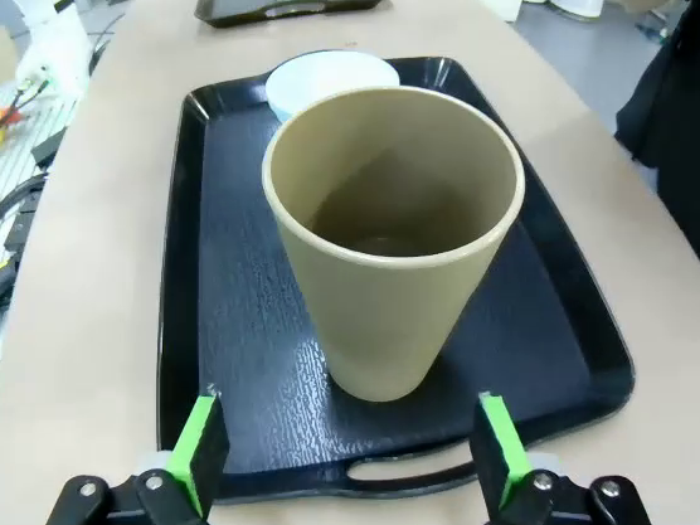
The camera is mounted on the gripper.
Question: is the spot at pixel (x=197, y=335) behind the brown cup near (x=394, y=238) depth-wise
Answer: Yep

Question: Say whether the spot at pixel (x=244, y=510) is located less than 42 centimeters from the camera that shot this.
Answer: Yep

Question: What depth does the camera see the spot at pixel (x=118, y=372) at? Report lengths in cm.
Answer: 28 centimeters

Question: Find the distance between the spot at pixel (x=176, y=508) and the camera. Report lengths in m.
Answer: 0.08 meters

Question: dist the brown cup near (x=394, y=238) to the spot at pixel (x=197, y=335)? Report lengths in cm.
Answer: 15 centimeters

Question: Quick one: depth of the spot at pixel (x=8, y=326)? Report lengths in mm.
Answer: 301 millimeters

